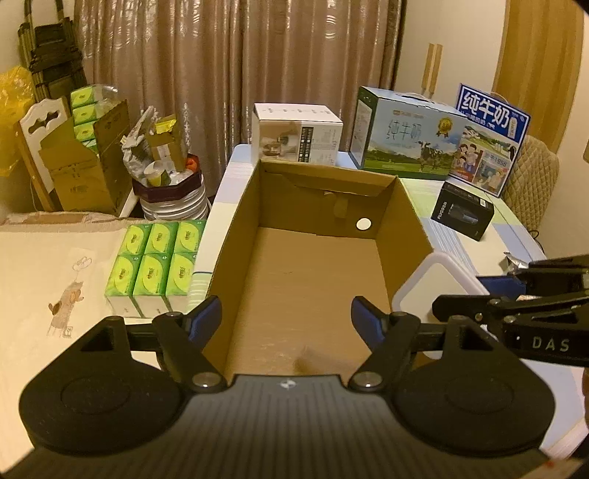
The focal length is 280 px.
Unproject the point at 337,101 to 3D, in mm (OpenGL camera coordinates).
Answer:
(278, 727, -1374)

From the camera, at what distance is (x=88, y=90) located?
32.67 inches

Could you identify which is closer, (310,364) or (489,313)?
(489,313)

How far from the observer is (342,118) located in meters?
1.42

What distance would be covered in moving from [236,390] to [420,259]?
280 mm

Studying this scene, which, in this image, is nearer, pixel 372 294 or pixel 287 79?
pixel 372 294

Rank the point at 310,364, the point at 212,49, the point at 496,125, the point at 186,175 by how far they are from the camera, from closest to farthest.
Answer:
the point at 310,364 → the point at 496,125 → the point at 186,175 → the point at 212,49

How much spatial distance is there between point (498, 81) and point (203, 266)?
0.93 m

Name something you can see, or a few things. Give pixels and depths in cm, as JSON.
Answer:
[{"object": "full bin", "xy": [169, 184], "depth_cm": 96.7}]

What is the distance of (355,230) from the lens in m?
0.44

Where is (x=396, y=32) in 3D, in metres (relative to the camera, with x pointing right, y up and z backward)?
(0.575, 1.057, -1.075)

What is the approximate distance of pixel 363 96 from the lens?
579 mm

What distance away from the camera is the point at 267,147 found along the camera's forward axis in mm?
547

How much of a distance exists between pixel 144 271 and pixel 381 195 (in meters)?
0.54

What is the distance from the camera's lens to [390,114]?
0.53m

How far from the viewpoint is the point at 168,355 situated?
0.07 metres

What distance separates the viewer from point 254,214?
0.39m

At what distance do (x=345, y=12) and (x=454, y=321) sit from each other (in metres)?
1.52
